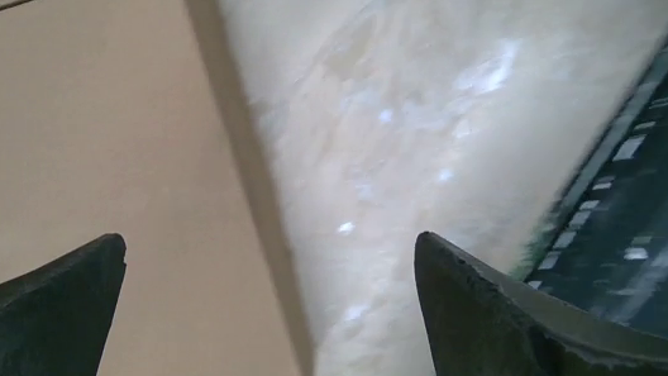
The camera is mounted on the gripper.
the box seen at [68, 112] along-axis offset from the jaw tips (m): 0.103
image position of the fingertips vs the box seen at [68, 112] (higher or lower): lower
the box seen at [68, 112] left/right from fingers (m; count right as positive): -0.105
